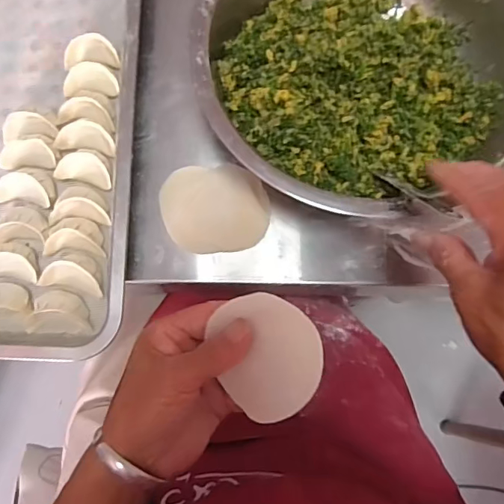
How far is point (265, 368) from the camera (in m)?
0.293
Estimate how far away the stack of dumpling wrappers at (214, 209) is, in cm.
44.0
